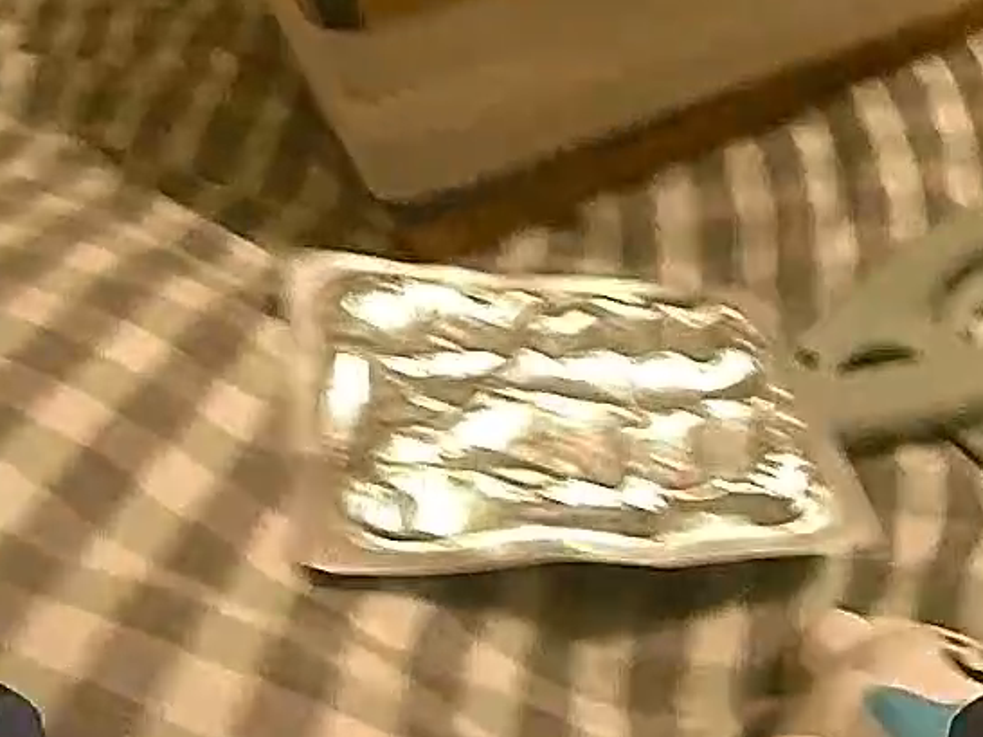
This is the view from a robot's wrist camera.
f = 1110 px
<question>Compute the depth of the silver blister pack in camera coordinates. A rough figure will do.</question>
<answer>18 cm</answer>
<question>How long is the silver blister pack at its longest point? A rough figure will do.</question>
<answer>9 cm</answer>
